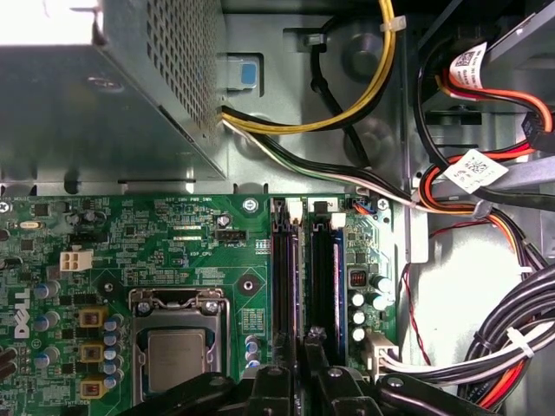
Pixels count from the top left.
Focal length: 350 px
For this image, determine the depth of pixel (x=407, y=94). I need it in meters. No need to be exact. 0.20 meters
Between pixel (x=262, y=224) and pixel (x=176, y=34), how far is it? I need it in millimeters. 114 millimeters
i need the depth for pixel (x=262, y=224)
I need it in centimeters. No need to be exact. 19 centimeters
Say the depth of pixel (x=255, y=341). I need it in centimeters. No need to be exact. 18 centimeters
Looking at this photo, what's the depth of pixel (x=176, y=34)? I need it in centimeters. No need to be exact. 9 centimeters
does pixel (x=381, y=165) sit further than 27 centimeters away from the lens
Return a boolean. false
